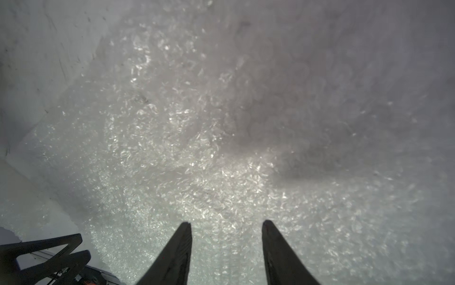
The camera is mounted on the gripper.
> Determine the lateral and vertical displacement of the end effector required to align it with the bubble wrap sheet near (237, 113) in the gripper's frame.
0.3 inches to the right and 2.1 inches up
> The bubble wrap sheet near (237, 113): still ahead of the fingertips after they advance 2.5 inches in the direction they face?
no
